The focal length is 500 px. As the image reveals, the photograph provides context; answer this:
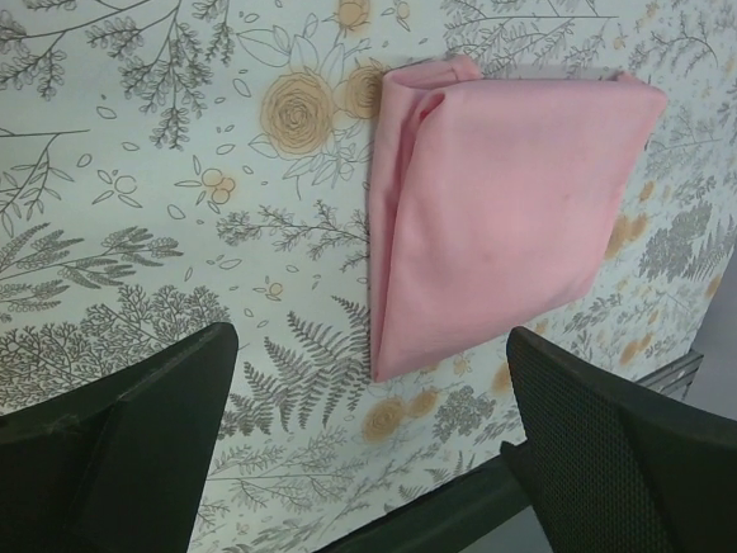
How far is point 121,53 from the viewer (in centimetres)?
18.8

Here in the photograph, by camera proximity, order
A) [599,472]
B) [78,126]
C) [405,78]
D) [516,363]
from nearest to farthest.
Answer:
[599,472]
[516,363]
[78,126]
[405,78]

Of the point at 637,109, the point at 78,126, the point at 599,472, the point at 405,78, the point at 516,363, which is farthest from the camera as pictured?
the point at 637,109

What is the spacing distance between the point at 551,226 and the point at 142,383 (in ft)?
1.064

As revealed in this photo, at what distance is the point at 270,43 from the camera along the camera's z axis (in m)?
0.219

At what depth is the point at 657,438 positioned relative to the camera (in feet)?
0.231

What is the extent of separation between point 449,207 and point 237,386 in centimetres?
15.9

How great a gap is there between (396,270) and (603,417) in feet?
0.701

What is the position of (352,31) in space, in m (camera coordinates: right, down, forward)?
(-0.008, -0.118, 0.238)

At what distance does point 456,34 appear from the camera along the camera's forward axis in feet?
0.900

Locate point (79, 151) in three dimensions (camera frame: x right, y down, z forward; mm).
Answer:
(-113, -49, 193)

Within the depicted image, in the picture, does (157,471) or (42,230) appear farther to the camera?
(42,230)

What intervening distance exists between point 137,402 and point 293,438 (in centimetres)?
25.3

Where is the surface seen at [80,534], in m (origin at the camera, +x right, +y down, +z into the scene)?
(-0.043, 0.038, 0.074)

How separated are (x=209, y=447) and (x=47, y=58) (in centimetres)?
14.9

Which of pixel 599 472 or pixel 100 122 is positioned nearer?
pixel 599 472

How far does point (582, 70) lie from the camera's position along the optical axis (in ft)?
1.150

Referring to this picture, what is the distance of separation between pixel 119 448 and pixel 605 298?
1.737 ft

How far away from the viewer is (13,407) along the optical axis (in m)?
0.217

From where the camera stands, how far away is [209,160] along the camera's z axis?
0.224 m

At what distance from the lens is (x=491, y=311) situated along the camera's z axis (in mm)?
358

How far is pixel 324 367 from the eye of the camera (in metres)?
0.319

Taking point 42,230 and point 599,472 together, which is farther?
point 42,230
